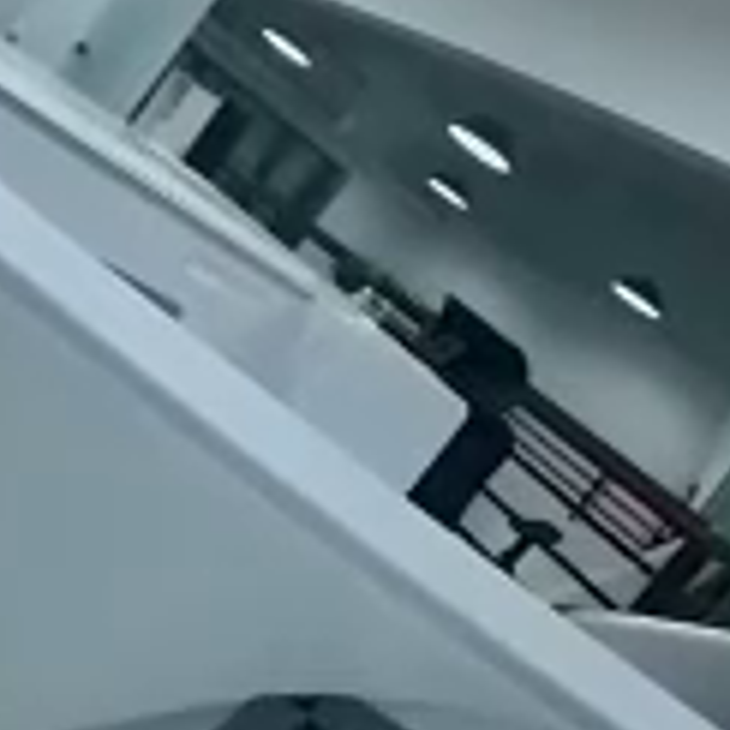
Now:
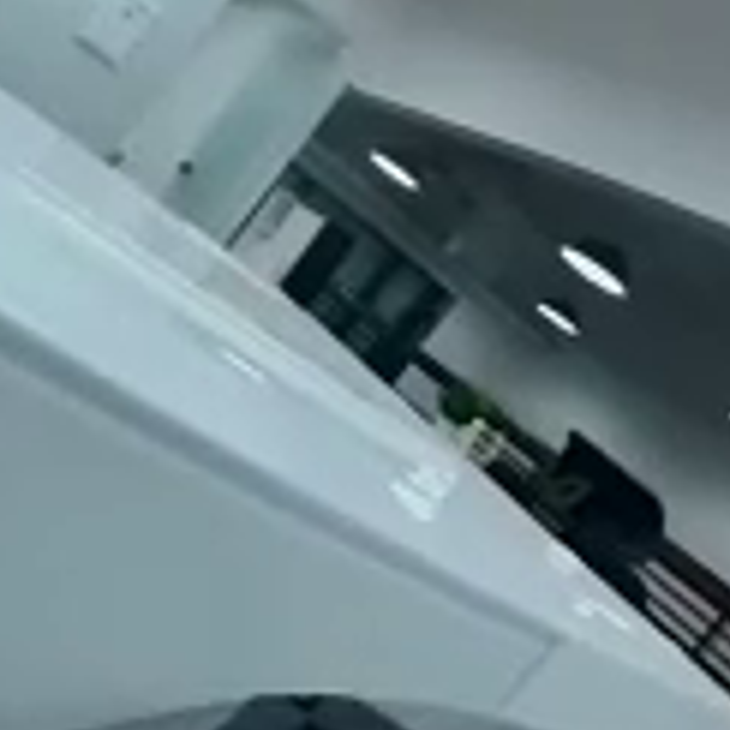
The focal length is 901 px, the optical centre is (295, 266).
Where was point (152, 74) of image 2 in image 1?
out of view
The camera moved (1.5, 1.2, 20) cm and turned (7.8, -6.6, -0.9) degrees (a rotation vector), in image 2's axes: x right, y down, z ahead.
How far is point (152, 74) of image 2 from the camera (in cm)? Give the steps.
In image 1: out of view, so can't triangulate
Depth ≈ 539.7 cm
